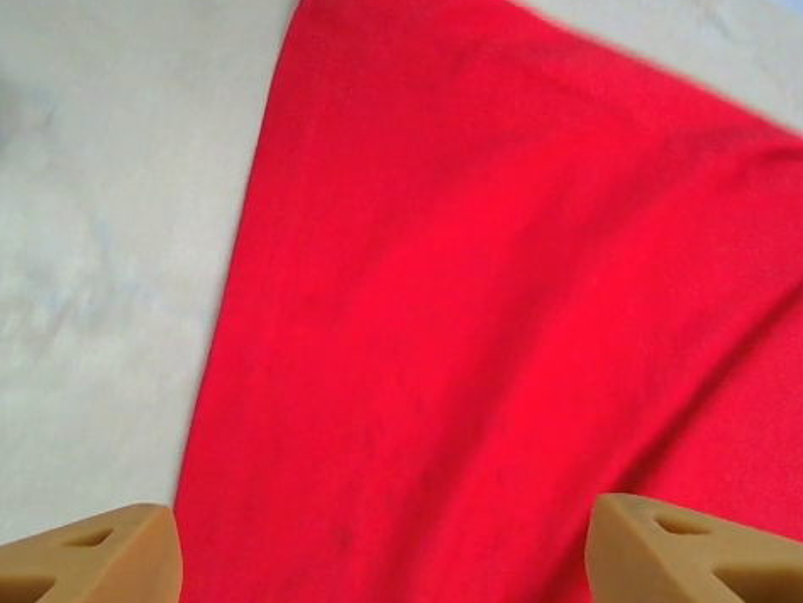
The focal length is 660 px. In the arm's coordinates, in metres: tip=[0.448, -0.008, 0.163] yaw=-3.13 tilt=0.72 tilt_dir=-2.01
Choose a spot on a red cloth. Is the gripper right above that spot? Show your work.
Red cloth: pixel (515, 310)
Spot straight below the gripper: (230, 460)
Offset right in the picture ≈ 0.112 m
Offset up in the picture ≈ 0.056 m
Picture right, in the arm's axes = (cos(yaw), sin(yaw)) = (cos(-3.13), sin(-3.13)) = (-1.000, -0.012)
Picture up, in the arm's axes = (-sin(yaw), cos(yaw)) = (0.012, -1.000)
Move = offset right · picture right + offset up · picture up = 0.112 · (-1.000, -0.012) + 0.056 · (0.012, -1.000) = (-0.111, -0.057) m
Target = tip + move = (0.448, -0.008) + (-0.111, -0.057) = (0.337, -0.065) m
Distance to move = √((-0.111)² + (-0.057)²) = 0.125 m
Lined up (within 0.02 m)? 0.125 ≥ 0.02, so no
